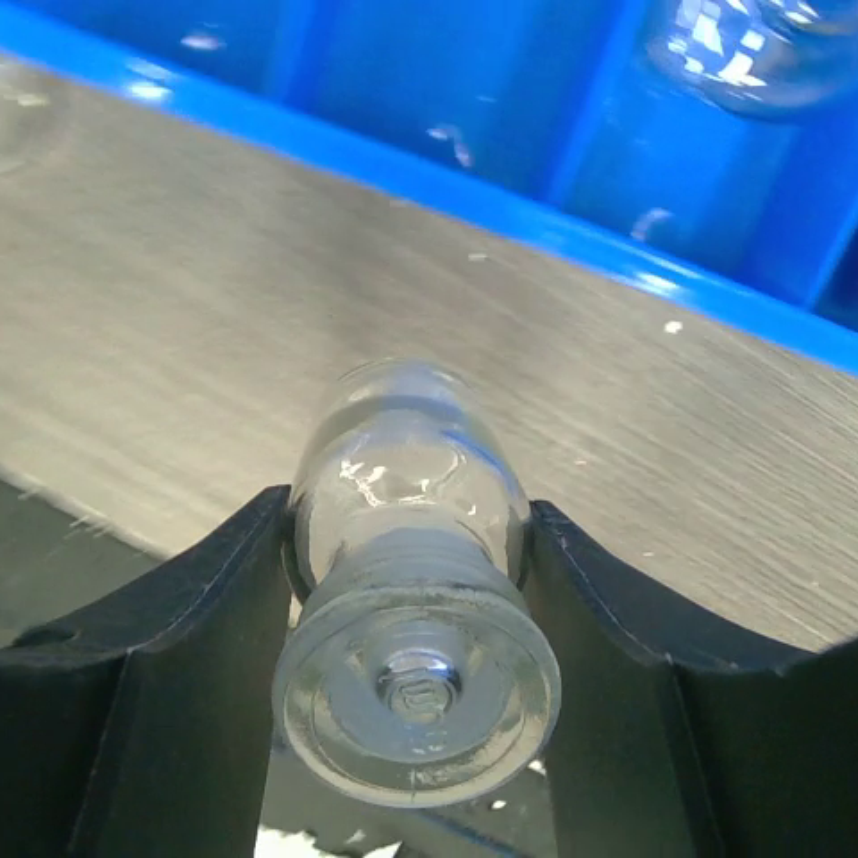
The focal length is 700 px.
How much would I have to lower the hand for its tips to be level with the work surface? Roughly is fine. roughly 13cm
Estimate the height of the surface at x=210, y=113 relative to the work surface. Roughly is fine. roughly 9cm
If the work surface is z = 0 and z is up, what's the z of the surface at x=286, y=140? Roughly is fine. roughly 9cm
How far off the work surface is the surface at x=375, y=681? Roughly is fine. roughly 19cm
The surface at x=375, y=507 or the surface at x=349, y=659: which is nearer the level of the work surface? the surface at x=375, y=507
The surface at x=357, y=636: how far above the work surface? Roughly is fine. roughly 19cm
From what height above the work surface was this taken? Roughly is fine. roughly 27cm
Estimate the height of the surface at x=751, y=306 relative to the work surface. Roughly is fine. roughly 9cm
